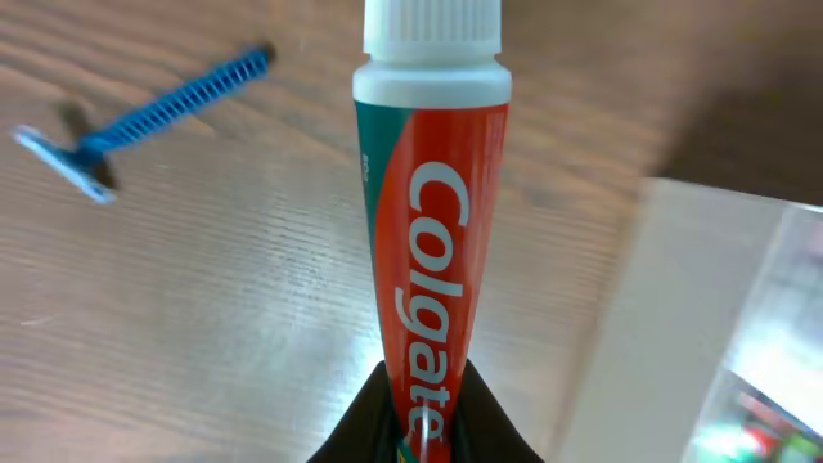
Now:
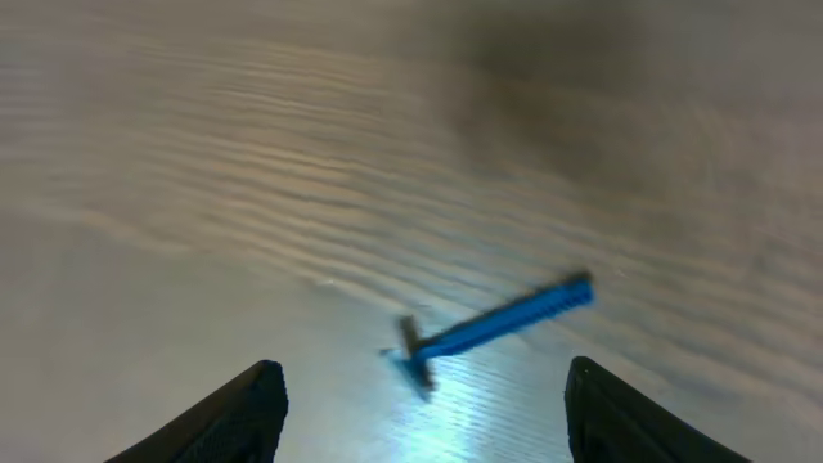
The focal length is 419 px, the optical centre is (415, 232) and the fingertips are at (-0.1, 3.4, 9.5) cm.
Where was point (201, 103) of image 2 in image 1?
out of view
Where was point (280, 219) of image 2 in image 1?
out of view
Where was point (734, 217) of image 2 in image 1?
out of view
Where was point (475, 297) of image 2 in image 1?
[146, 77]
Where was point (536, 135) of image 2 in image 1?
out of view
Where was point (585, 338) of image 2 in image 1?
[273, 119]
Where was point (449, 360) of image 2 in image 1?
[129, 154]
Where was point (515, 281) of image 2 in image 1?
[195, 57]
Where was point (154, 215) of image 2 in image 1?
out of view
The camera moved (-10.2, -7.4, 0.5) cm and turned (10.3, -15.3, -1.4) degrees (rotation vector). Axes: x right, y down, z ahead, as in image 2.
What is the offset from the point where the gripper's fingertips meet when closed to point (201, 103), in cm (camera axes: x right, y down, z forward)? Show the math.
In image 1: out of view, so can't triangulate
Depth by eye ≈ 26.7 cm
Right of the camera ≈ -13.8 cm
Down from the camera ≈ -8.3 cm
From the fingertips = (right, down, depth) − fingertips = (-13.8, -8.3, 26.7) − (-0.1, 3.4, 9.5) = (-13.7, -11.7, 17.2) cm
If I closed now, would that point be between the fingertips? no
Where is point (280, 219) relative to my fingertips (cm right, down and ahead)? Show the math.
In image 1: out of view, so can't triangulate
Depth by eye ≈ 25.9 cm
Right of the camera = (x − centre x) × depth ÷ focal length = (280 − 415) × 25.9 ÷ 419 = -8.3 cm
Down from the camera = (y − centre y) × depth ÷ focal length = (219 − 232) × 25.9 ÷ 419 = -0.8 cm
From the fingertips = (right, down, depth) − fingertips = (-8.3, -0.8, 25.9) − (-0.1, 3.4, 9.5) = (-8.2, -4.2, 16.4) cm
If I closed now, would that point be between the fingertips? no
